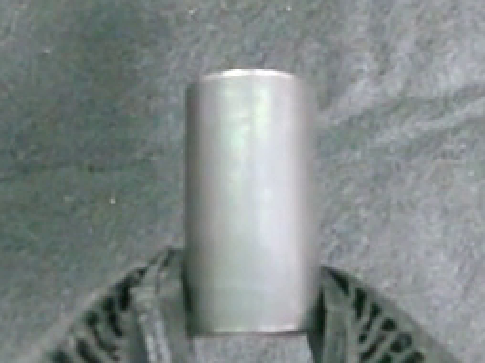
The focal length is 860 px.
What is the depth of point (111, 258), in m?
0.169
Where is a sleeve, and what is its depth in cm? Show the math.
Location: (253, 178)
Edge pixels: (246, 69), (252, 332)
Size in the image = √((252 - 246)² + (332 - 69)²) = 263 px
True size ≈ 3.9 cm
Depth = focal length · true size / size in the image = 860 · 3.9 / 263 = 12.8 cm
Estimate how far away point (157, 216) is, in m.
0.169
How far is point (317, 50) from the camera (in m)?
0.170
